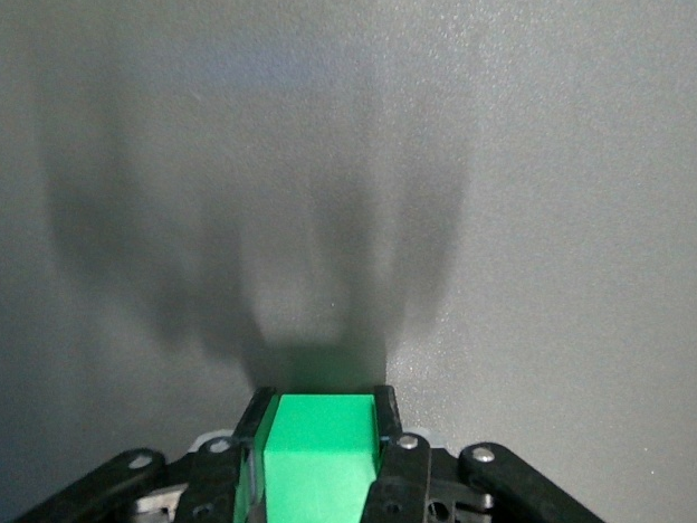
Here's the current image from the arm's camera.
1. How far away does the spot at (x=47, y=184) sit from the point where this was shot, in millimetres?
147 millimetres
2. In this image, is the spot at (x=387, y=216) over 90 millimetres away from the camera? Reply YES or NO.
YES
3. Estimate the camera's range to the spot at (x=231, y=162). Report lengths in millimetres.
146 millimetres
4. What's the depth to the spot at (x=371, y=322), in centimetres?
16.1 centimetres
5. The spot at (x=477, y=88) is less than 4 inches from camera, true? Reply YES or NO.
NO
